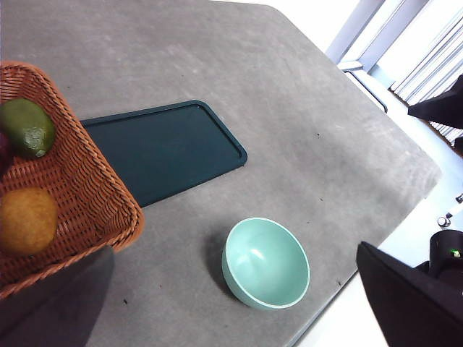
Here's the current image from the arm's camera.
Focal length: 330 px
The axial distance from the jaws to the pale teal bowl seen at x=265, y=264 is 28.4 centimetres.
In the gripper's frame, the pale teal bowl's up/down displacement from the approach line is 21.1 centimetres down.
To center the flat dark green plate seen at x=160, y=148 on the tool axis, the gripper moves 12.3 centimetres left and 7.4 centimetres down.
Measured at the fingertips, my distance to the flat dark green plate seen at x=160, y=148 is 42.3 centimetres.
